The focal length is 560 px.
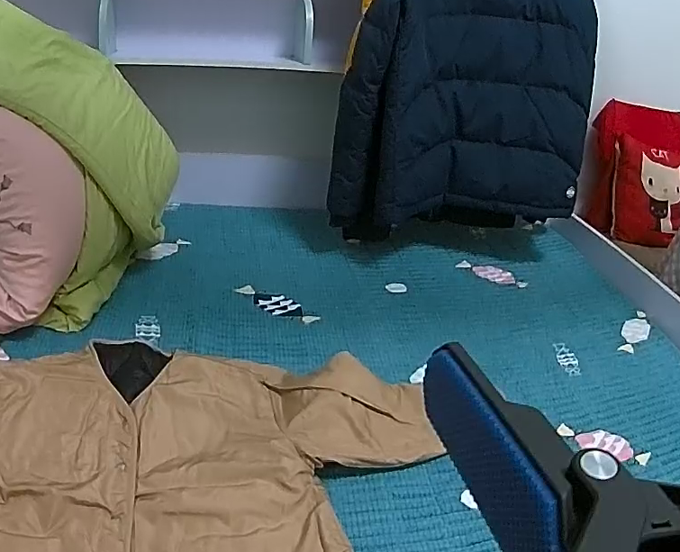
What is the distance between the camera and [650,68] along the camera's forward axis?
1.410m

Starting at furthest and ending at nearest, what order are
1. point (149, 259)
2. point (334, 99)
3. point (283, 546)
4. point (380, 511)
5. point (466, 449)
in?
point (334, 99) > point (149, 259) > point (380, 511) > point (283, 546) > point (466, 449)

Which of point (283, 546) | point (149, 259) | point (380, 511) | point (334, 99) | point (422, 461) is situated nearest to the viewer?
point (283, 546)

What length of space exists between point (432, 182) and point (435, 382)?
1010mm

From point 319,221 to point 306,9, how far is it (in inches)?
19.82

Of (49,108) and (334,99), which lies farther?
(334,99)

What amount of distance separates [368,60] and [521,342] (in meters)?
0.570

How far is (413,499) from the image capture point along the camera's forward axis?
0.642 m

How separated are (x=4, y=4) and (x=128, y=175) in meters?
0.398

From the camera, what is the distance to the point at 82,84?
842 millimetres

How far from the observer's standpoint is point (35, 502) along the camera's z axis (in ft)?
1.649

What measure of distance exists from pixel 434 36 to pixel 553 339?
59.3 centimetres

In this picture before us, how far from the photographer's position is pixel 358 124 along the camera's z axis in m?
1.016

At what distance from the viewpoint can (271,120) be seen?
1294 mm

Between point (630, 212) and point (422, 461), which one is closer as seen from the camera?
point (422, 461)

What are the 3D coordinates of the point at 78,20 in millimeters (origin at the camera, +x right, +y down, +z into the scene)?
(-561, -566, 1033)

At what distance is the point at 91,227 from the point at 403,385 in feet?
1.805

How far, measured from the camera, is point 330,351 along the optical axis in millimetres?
900

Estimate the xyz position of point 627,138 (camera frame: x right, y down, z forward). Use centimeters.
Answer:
(85.0, -34.8, 141.4)

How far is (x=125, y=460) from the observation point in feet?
1.972

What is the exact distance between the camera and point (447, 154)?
3.569 ft

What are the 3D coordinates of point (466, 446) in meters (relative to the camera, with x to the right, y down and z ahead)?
(0.027, 0.034, 0.108)

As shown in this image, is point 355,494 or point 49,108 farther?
point 49,108
